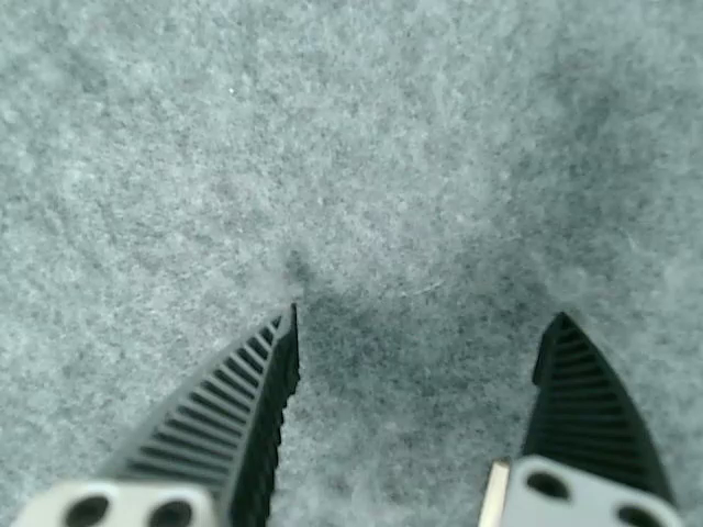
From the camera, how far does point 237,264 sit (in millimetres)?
125

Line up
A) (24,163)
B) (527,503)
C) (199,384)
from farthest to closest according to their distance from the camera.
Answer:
1. (24,163)
2. (199,384)
3. (527,503)

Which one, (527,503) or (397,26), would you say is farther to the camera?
(397,26)

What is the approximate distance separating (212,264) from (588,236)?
0.312ft

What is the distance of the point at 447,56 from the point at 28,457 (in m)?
0.151

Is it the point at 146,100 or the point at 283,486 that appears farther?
the point at 283,486

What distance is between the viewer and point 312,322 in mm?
129

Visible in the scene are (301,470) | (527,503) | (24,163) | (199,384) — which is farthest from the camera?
(301,470)

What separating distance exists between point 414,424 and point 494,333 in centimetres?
3.3

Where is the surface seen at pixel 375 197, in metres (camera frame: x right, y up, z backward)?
(0.006, 0.017, -0.122)

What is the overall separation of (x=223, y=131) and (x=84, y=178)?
0.117 ft

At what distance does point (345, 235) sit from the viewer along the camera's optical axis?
124 millimetres

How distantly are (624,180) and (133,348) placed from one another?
13.2 centimetres

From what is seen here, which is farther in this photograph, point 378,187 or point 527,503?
point 378,187

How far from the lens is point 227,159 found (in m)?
0.119

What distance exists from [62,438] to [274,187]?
9.0 cm

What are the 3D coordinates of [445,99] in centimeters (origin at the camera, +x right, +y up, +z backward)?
(2.2, 3.9, -11.7)

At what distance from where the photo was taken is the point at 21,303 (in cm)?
12.6

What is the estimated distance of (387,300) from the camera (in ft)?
0.421

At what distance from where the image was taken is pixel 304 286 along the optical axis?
0.127 meters

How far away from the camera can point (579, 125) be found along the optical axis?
0.119 meters

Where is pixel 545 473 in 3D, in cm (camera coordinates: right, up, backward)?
(2.7, -2.9, -6.9)

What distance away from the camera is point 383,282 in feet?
0.418
